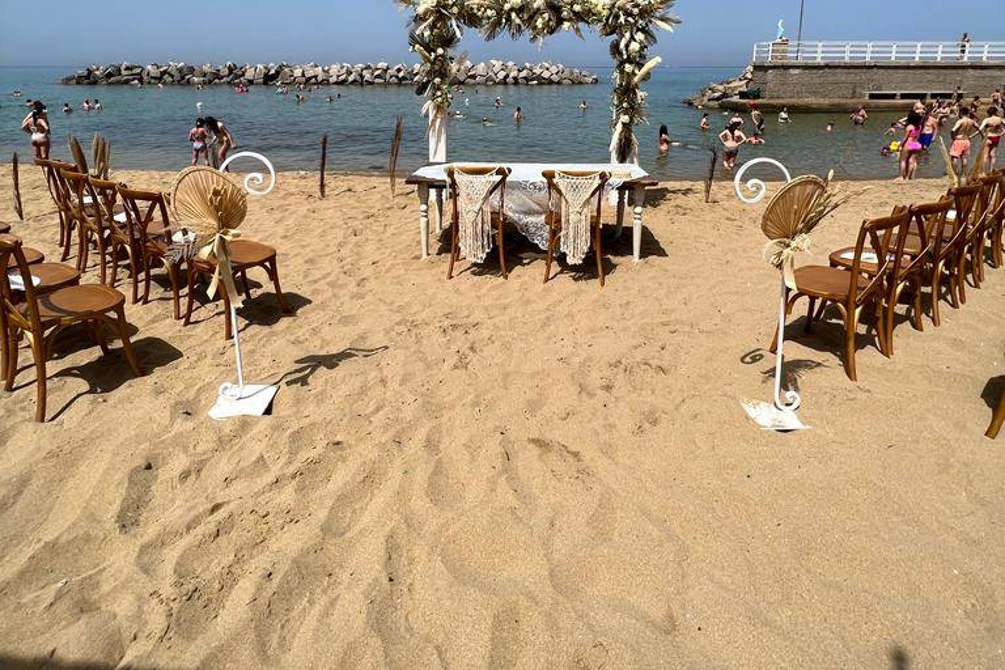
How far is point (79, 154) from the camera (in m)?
5.39
